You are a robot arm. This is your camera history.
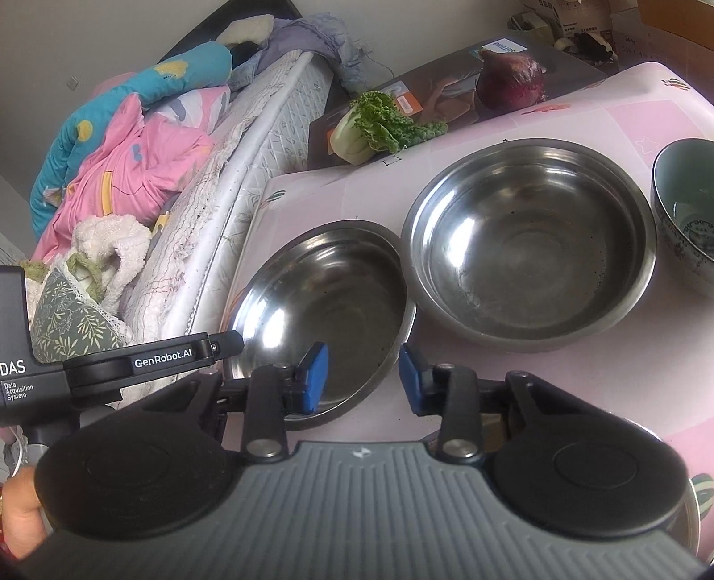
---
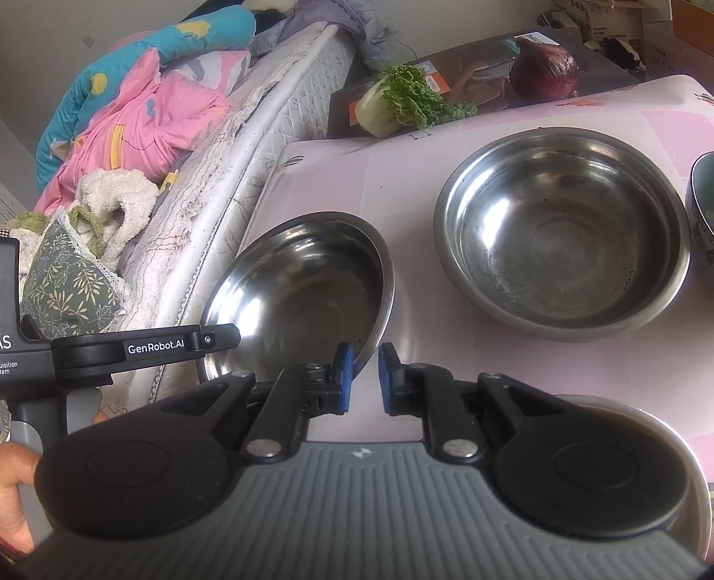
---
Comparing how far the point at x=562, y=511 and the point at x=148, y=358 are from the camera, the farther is the point at x=148, y=358.
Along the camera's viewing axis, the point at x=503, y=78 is 0.45 m out.
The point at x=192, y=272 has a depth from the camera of 0.42 m.
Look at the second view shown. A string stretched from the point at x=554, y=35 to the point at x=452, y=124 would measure 0.45 m.
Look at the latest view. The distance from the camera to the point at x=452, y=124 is 0.35 m.
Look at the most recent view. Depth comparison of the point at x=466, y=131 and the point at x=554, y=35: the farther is the point at x=554, y=35.
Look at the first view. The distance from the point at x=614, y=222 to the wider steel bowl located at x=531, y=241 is 0.07 m.
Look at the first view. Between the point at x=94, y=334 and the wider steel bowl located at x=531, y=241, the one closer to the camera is the wider steel bowl located at x=531, y=241.
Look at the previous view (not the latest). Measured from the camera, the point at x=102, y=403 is 0.13 m away.
